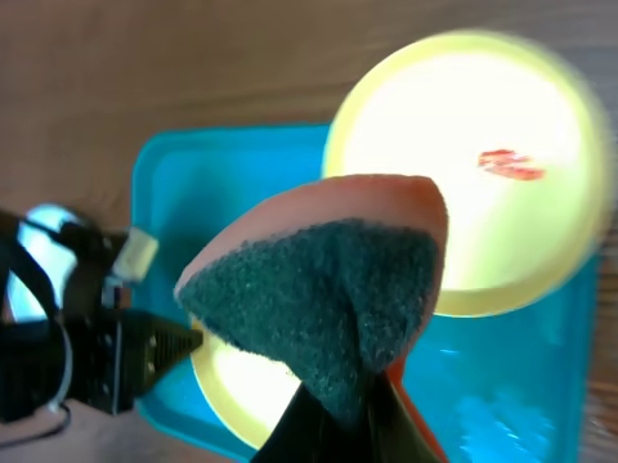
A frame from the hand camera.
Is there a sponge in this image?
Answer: yes
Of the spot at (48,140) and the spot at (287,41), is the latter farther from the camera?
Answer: no
